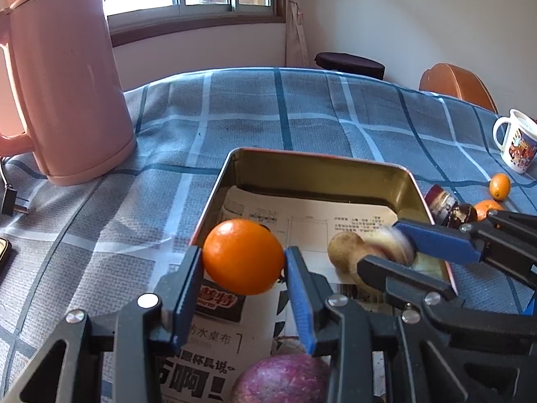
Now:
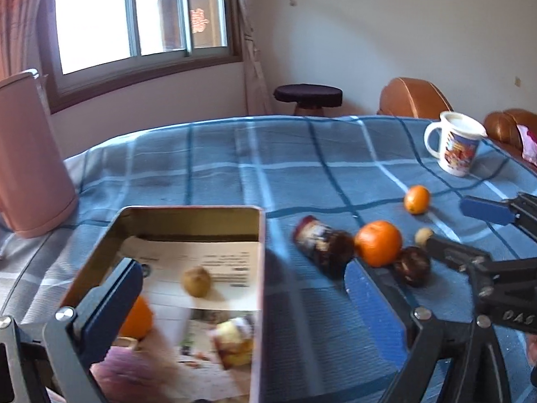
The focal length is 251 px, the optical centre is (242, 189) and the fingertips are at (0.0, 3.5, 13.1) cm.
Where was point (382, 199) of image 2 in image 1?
[471, 180]
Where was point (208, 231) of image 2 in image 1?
[336, 189]
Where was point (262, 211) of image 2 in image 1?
[407, 172]
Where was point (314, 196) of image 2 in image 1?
[417, 165]
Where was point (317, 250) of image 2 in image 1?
[454, 222]
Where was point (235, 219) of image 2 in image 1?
[368, 177]
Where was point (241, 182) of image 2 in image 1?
[346, 138]
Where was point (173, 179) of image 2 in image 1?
[265, 125]
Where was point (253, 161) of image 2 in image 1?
[352, 118]
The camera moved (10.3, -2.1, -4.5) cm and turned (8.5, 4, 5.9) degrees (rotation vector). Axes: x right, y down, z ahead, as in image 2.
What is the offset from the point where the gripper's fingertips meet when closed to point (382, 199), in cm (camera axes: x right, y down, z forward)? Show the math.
In image 1: (471, 180)
Lens distortion: too large to triangulate
Depth by eye ≈ 30.1 cm
Right of the camera ≈ 18.9 cm
Down from the camera ≈ 1.3 cm
From the fingertips = (right, down, depth) − fingertips = (18.9, 1.3, 30.1) − (0.0, 3.5, 13.1) = (18.9, -2.2, 17.0) cm
If I closed now, would that point be between the fingertips? no
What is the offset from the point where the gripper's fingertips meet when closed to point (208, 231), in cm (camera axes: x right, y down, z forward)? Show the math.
In image 1: (336, 189)
Lens distortion: small
Without the rotation = (336, 189) rotated by (-8.5, -4, -5.9) degrees = (319, 217)
Disparity in x = 319 − 208 = 111 px
Pixels from centre = 319 − 242 = 77 px
Depth = (focal length × move right − pixels from centre × move ahead) / disparity = (251 × 10.3 − 77 × (-4.5)) / 111 = (2585.3 − (-346.5)) / 111 = 2931.8 / 111 = 26.4 cm
Right of the camera = (x − centre x) × depth / focal length = (208 − 242) × 26.4 / 251 = -3.6 cm
Down from the camera = (y − centre y) × depth / focal length = (231 − 189) × 26.4 / 251 = 4.4 cm
From the fingertips = (right, down, depth) − fingertips = (-3.6, 4.4, 26.4) − (0.0, 3.5, 13.1) = (-3.6, 0.9, 13.3) cm
If I closed now, would that point be between the fingertips? no
